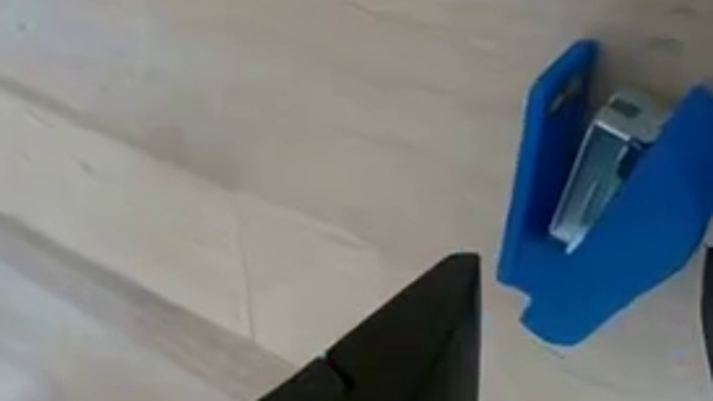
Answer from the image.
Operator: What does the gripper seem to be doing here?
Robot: Probably reaching for an object
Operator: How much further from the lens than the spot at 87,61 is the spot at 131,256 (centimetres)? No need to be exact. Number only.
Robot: 4
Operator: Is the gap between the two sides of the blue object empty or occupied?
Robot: It is occupied by a shiny metallic piece.
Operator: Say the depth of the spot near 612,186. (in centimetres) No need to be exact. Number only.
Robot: 10
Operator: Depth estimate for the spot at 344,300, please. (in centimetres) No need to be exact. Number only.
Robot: 18
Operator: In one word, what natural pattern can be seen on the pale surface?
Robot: Woodgrain
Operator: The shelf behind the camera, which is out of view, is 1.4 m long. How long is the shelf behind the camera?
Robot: The shelf behind the camera is 1.4 m long.
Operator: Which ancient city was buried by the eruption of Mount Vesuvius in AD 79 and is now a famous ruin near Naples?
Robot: The city was Pompeii.
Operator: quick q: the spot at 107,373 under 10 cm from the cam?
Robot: nope
